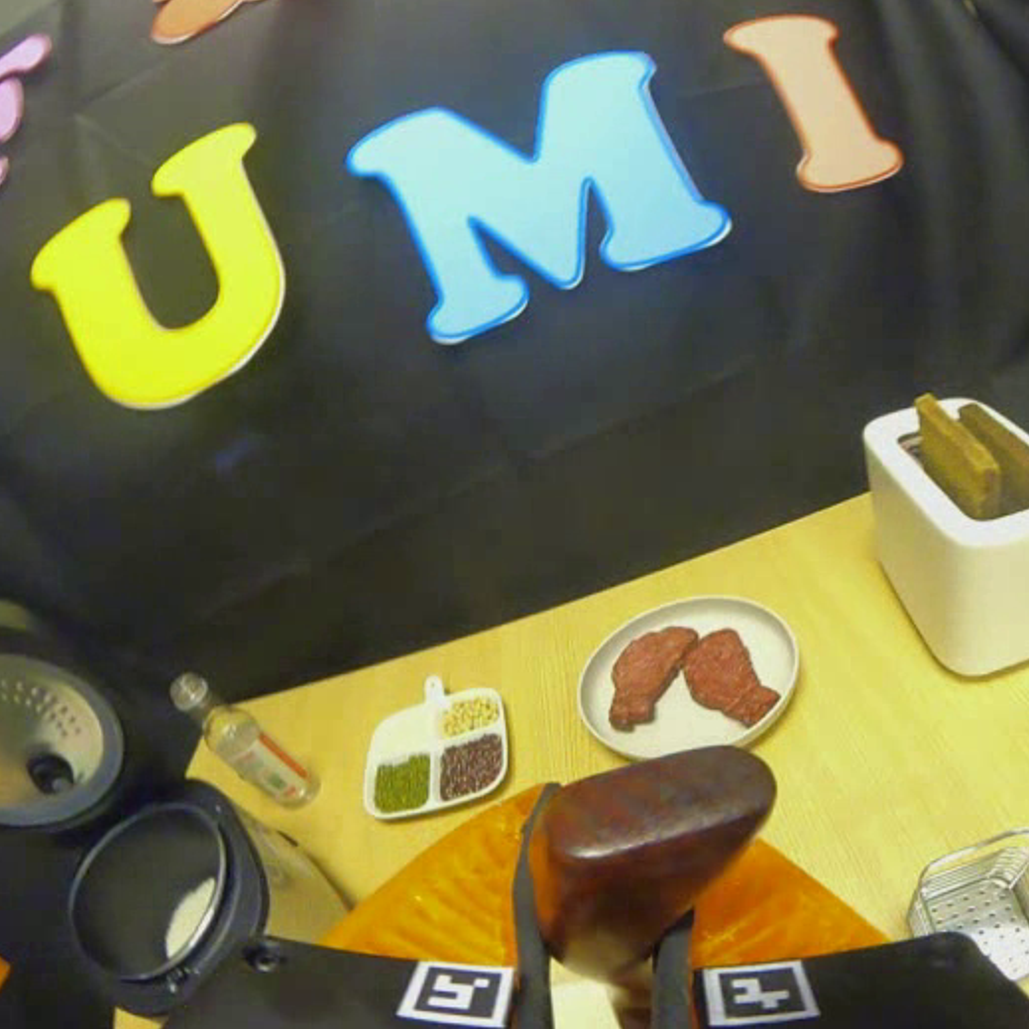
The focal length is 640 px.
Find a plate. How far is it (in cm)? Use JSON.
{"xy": [688, 728], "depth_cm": 51.8}
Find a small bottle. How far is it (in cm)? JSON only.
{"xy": [284, 778], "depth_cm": 55.6}
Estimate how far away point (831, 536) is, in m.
0.691
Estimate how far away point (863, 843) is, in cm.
36.1
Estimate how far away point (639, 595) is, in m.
0.726
